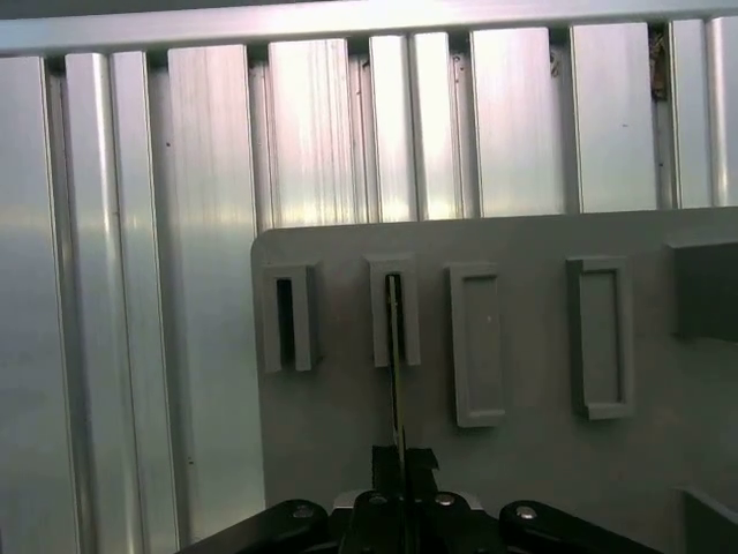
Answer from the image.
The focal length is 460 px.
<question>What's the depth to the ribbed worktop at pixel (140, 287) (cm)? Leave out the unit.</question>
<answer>18.1</answer>
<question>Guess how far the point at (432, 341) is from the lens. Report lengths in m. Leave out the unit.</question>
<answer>0.172</answer>
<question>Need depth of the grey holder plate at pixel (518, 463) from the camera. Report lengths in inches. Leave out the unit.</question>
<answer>6.9</answer>
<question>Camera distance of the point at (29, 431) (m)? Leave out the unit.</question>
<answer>0.180</answer>
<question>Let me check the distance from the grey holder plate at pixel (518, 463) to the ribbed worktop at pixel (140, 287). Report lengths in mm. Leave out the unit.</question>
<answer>163</answer>
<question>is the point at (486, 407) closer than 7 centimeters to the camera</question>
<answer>No</answer>
